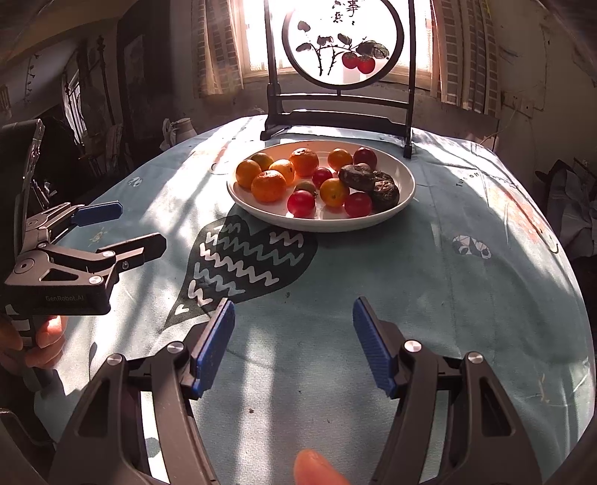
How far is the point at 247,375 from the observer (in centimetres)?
14.2

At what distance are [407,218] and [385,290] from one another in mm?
117

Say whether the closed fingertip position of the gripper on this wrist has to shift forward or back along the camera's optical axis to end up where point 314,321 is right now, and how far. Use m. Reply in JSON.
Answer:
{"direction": "forward", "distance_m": 0.043}

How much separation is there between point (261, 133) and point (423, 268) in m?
0.49

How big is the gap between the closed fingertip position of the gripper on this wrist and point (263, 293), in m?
0.07

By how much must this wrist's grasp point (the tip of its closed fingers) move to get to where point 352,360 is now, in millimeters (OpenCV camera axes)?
(38, 46, 13)

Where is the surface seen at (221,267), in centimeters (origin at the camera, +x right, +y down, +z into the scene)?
(-7.5, 2.5, 22.5)

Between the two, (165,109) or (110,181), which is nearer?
(165,109)

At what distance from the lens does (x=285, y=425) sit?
4.41 inches

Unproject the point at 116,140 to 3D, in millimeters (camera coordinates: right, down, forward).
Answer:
(-1503, -863, 1351)

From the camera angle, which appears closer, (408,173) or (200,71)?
(408,173)

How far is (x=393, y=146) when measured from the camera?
460 millimetres

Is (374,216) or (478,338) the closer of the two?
(478,338)

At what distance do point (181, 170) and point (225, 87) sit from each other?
0.97 m

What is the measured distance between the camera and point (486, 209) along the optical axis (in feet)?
0.82

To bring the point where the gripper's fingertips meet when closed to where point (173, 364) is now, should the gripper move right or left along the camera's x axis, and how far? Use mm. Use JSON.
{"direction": "left", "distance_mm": 44}

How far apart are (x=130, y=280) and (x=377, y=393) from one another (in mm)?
268

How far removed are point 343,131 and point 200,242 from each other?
489mm

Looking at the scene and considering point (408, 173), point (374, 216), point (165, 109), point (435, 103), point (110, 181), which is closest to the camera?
point (374, 216)

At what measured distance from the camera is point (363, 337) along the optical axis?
0.10 metres

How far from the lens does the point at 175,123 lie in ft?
3.12

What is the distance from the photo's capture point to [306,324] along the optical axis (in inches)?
6.75

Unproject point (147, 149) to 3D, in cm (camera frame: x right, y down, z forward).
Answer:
(-118.5, -75.1, 145.6)

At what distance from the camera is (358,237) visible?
9.42 inches

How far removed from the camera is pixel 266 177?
0.897 feet

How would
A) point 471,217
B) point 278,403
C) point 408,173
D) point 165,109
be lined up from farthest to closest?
point 165,109, point 408,173, point 471,217, point 278,403

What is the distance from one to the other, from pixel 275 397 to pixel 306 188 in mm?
225
